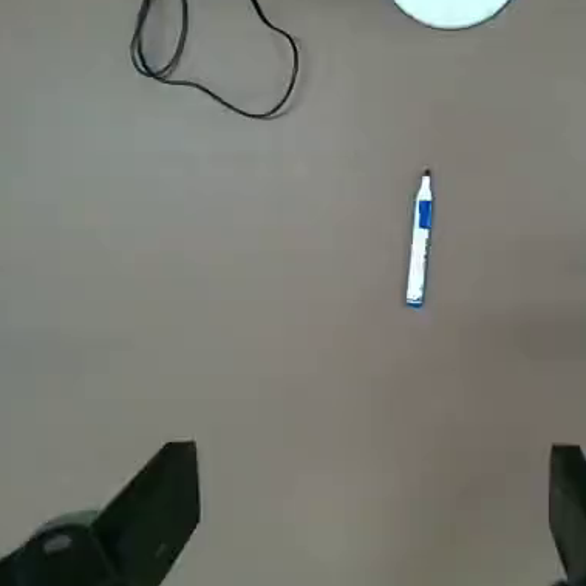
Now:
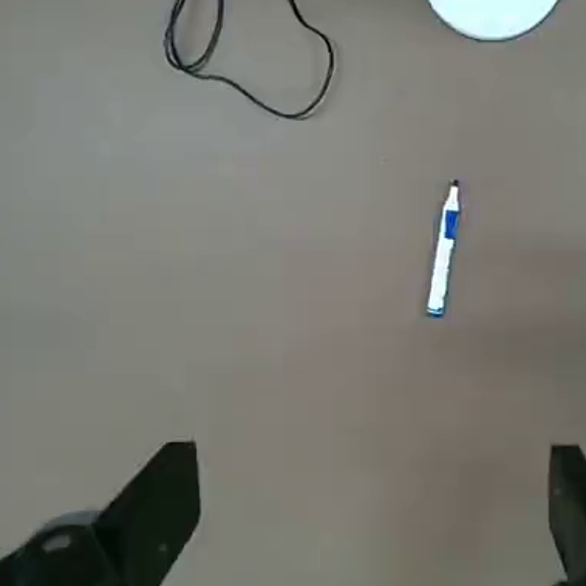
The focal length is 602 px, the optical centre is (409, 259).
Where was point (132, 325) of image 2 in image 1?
[116, 332]
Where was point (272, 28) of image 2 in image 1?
[237, 31]
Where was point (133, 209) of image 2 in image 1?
[111, 217]
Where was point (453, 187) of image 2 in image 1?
[425, 177]
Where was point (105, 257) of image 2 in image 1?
[87, 266]
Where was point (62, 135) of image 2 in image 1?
[38, 148]
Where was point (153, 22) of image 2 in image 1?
[120, 32]
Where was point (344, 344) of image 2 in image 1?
[326, 339]
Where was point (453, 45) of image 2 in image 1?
[417, 36]
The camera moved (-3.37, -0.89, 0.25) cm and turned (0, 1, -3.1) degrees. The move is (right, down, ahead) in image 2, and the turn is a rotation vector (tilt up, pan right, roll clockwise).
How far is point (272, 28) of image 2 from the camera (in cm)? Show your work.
Match in image 1: (237, 31)
Lens distortion: small
Corrected for the turn = (237, 31) rotated by (0, -1, 3.1) degrees = (238, 21)
Parallax in x = 238 - 272 = -34 px
Pixels from centre = 238 - 409 = -171 px
Depth = (focal length · move right - pixels from centre · move ahead) / parallax = (602 · (-3.37) - (-171) · 0.25) / (-34) = (-2028.74 - (-42.75)) / (-34) = -1985.99 / (-34) = 58.4 cm
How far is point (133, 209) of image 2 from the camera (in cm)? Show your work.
Match in image 1: (111, 217)
Lens distortion: small
Corrected for the turn = (111, 217) rotated by (0, -1, 3.1) degrees = (101, 200)
Parallax in x = 101 - 133 = -32 px
Pixels from centre = 101 - 409 = -308 px
Depth = (focal length · move right - pixels from centre · move ahead) / parallax = (602 · (-3.37) - (-308) · 0.25) / (-32) = (-2028.74 - (-77)) / (-32) = -1951.74 / (-32) = 61.0 cm
